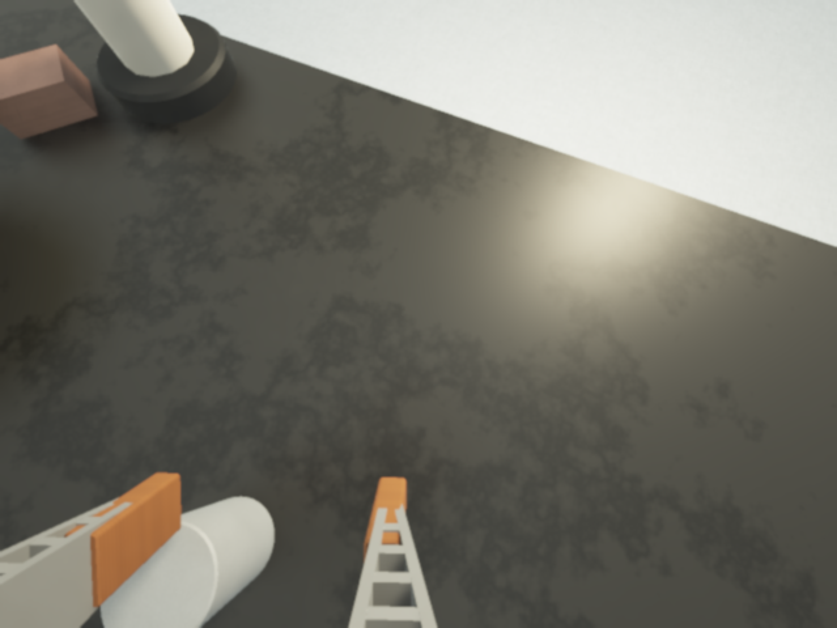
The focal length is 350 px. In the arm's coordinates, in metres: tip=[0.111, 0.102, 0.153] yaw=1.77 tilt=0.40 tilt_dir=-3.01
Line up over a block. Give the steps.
Block: at (42, 92)
Where the gripper would land: (323, 481)
Gap right in the image ≈ -0.204 m
Gap up in the image ≈ 0.234 m
Image right, in the arm's axes = (cos(yaw), sin(yaw)) = (cos(1.77), sin(1.77)) = (-0.198, 0.980)
Image up, in the arm's axes = (-sin(yaw), cos(yaw)) = (-0.980, -0.198)
Move = gap right × image right + gap up × image up = -0.204 × (-0.198, 0.980) + 0.234 × (-0.980, -0.198) = (-0.189, -0.246) m
Goal = tip + move = (0.111, 0.102) + (-0.189, -0.246) = (-0.078, -0.144) m
Length of the move = √((-0.189)² + (-0.246)²) = 0.310 m
Already lined up (within 0.02 m)? 0.310 ≥ 0.02, so no
